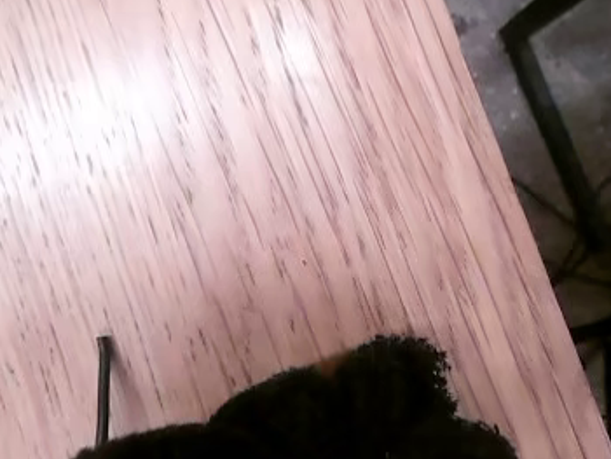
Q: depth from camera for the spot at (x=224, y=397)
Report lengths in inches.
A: 2.9in
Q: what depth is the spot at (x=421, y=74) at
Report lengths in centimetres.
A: 6.9cm
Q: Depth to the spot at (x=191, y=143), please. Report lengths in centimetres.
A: 6.9cm
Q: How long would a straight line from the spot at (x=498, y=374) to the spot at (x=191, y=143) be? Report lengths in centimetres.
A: 4.6cm
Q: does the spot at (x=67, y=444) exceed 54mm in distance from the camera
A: yes
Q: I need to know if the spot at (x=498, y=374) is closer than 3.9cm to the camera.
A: no
